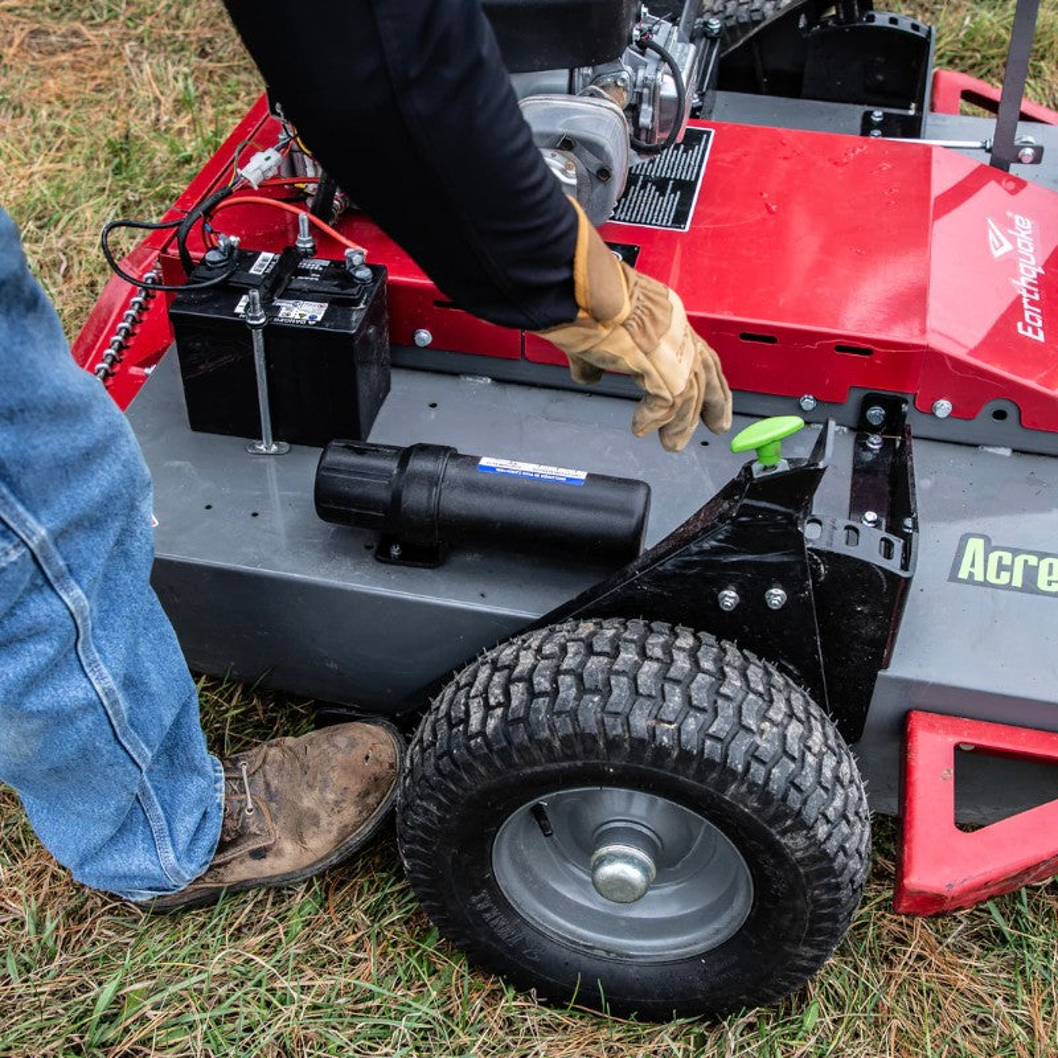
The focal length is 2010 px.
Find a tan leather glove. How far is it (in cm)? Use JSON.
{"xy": [640, 343], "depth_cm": 167.5}
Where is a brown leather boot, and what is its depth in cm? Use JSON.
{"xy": [296, 808], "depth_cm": 191.2}
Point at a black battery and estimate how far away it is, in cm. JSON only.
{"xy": [296, 345], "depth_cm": 190.0}
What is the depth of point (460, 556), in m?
1.874
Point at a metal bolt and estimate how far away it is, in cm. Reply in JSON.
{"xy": [262, 377], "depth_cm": 191.2}
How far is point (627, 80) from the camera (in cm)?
202.8
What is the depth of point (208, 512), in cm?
190.6
